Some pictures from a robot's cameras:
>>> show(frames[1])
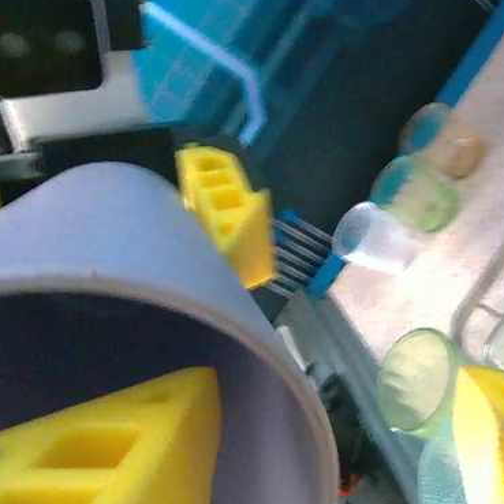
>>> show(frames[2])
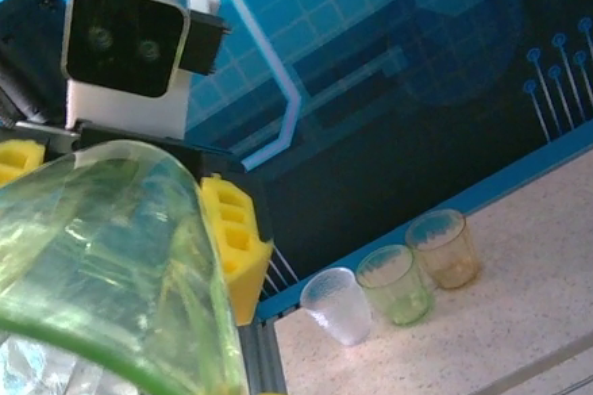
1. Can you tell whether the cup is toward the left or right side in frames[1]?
Right
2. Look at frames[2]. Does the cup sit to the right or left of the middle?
Right
